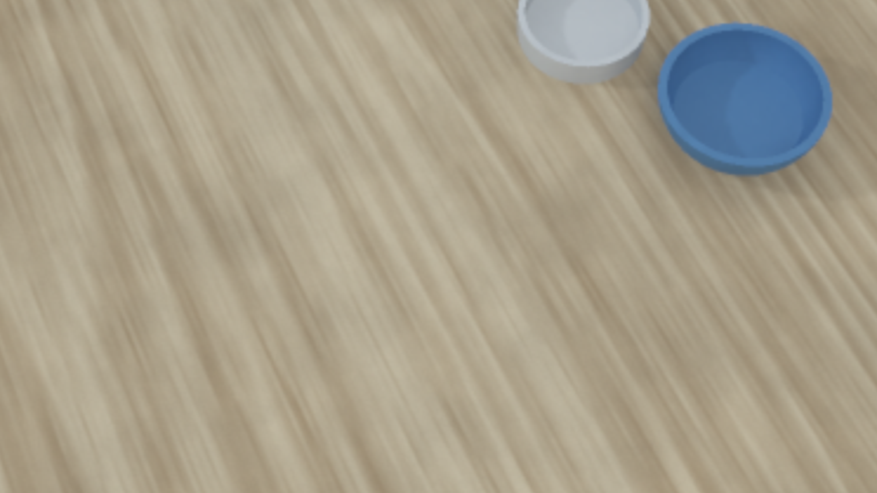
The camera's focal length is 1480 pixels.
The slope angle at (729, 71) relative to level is 2°.
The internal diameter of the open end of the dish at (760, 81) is 2.5 inches.
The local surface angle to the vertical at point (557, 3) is 90°.
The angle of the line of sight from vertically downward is 28°.
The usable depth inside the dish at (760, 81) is 0.6 inches.
